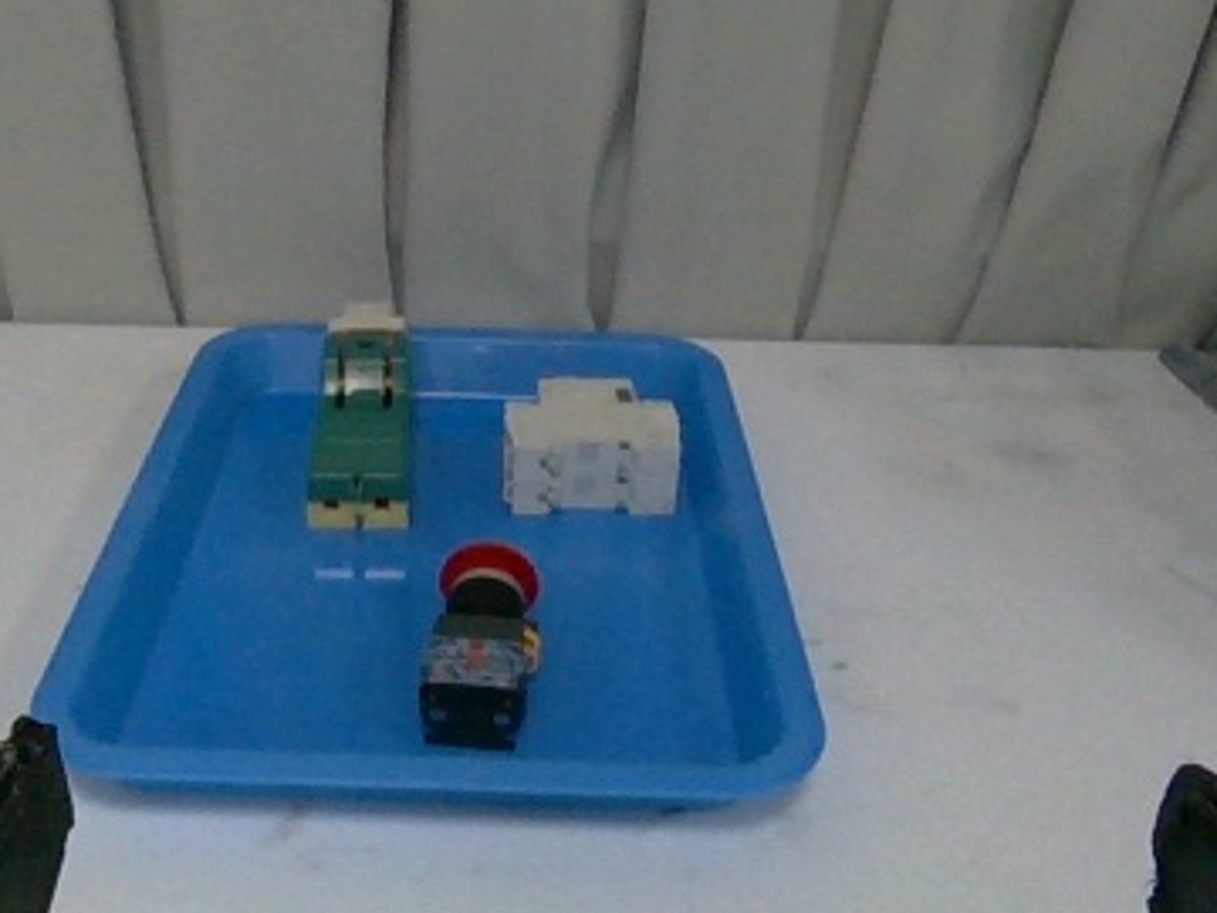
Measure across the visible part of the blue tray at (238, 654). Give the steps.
Physical size ≈ 26.3 cm
Opposite edges: (104, 554), (783, 577)
Size in pixels = √((783 − 104)² + (577 − 554)²) = 679 px
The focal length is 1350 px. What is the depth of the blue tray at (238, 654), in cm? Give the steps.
Distance = focal length × physical size / size in pixels = 1350 × 26.3 / 679 = 52.3 cm
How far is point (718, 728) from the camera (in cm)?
49.4
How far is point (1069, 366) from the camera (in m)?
0.75
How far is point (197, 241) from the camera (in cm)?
72.2
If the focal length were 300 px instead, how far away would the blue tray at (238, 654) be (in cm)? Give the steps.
Distance = focal length × physical size / size in pixels = 300 × 26.3 / 679 = 11.6 cm
